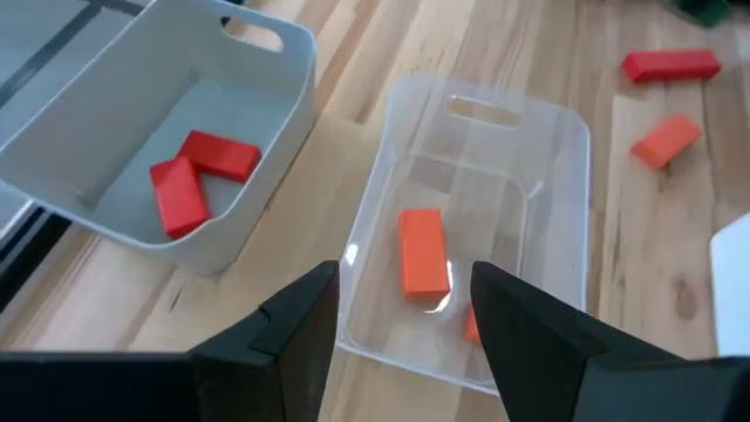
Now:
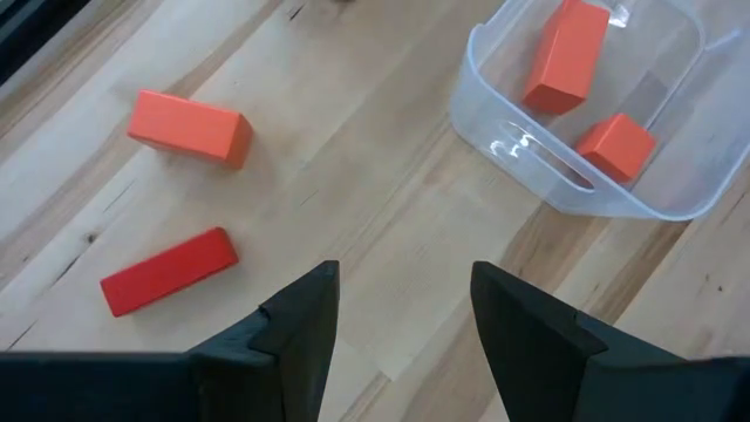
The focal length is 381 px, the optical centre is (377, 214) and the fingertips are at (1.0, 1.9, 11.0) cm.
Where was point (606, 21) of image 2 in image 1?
[439, 218]
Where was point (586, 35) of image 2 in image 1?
[428, 234]
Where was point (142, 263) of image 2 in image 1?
out of view
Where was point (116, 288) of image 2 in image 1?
out of view
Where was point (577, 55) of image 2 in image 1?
[427, 255]
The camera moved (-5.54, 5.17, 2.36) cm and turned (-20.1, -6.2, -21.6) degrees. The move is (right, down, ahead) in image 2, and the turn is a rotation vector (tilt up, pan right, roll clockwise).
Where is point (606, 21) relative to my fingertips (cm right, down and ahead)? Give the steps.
In image 1: (439, 218)
Lens distortion: small
Corrected for the turn = (439, 218) rotated by (20.1, 6.2, 21.6) degrees = (506, 114)
Disparity in x = 506 − 606 = -100 px
Pixels from centre = 506 − 377 = 129 px
Depth = (focal length × move right − pixels from centre × move ahead) / disparity = (381 × (-5.54) − 129 × 2.36) / (-100) = (-2110.74 − 304.44) / (-100) = -2415.18 / (-100) = 24.2 cm
Right of the camera ≈ 14.8 cm
Down from the camera ≈ -12.5 cm
From the fingertips = (right, down, depth) − fingertips = (14.8, -12.5, 24.2) − (1.0, 1.9, 11.0) = (13.8, -14.4, 13.2) cm
If I closed now, would that point be between the fingertips? no
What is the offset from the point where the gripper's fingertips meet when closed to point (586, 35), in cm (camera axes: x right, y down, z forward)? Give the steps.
In image 1: (428, 234)
Lens distortion: small
Corrected for the turn = (428, 234) rotated by (20.1, 6.2, 21.6) degrees = (487, 126)
Disparity in x = 487 − 586 = -99 px
Pixels from centre = 487 − 377 = 110 px
Depth = (focal length × move right − pixels from centre × move ahead) / disparity = (381 × (-5.54) − 110 × 2.36) / (-99) = (-2110.74 − 259.6) / (-99) = -2370.34 / (-99) = 23.9 cm
Right of the camera ≈ 13.3 cm
Down from the camera ≈ -11.4 cm
From the fingertips = (right, down, depth) − fingertips = (13.3, -11.4, 23.9) − (1.0, 1.9, 11.0) = (12.3, -13.3, 12.9) cm
If I closed now, would that point be between the fingertips? no
